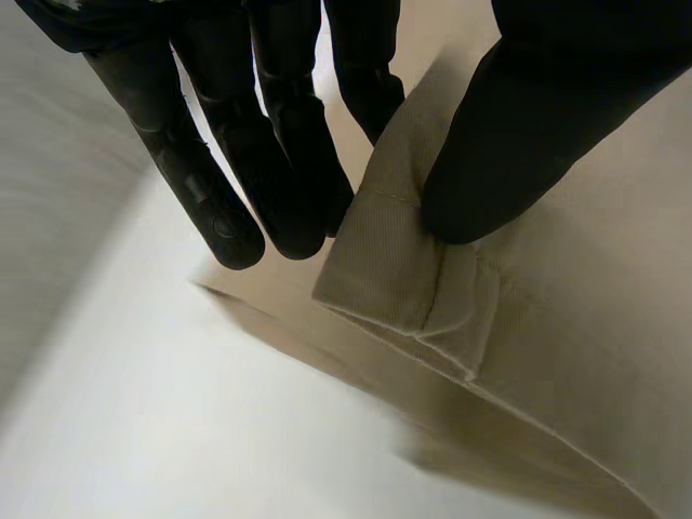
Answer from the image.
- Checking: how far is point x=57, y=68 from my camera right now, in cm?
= 56.5
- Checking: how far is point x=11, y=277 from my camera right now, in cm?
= 56.1
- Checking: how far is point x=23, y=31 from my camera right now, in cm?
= 53.6
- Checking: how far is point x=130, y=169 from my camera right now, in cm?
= 64.7
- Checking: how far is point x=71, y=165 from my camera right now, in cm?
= 59.2
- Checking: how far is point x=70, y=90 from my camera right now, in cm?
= 57.8
